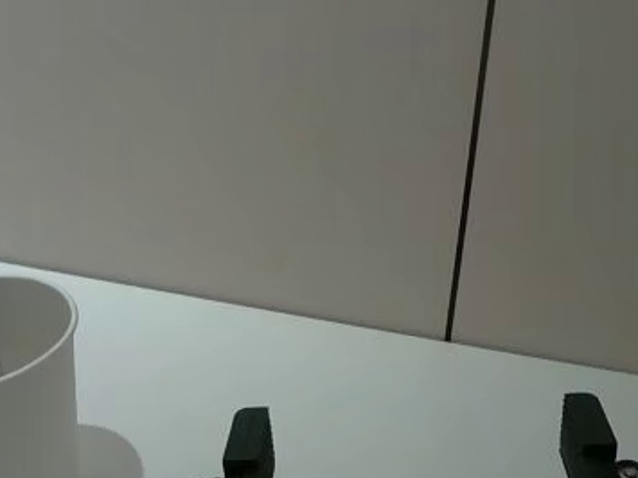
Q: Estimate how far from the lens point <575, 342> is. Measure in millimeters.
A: Approx. 530 mm
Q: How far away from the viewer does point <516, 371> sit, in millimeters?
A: Approx. 529 mm
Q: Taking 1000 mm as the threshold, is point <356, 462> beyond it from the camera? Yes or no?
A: No
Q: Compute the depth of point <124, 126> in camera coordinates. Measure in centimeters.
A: Approx. 56.1 cm
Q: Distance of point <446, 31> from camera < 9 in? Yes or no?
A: No
